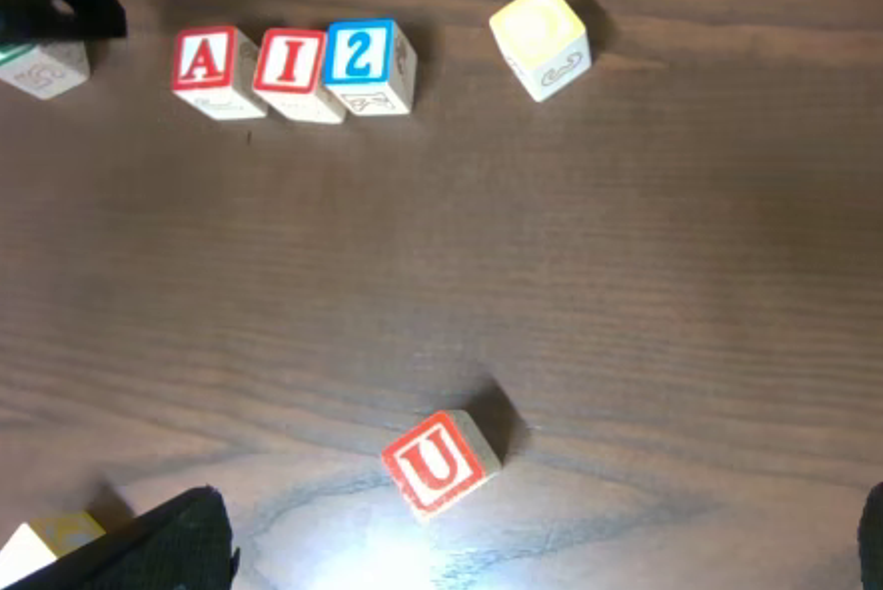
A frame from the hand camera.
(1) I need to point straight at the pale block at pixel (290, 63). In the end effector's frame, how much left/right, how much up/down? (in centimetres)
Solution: 10.6 cm to the left, then 4.8 cm up
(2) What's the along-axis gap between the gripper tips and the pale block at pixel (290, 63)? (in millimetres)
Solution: ~220 mm
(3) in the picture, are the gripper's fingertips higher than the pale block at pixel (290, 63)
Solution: no
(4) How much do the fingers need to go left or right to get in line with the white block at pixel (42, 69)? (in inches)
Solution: 9.6 in to the left
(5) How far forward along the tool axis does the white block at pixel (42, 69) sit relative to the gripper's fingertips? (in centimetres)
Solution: ~25.9 cm
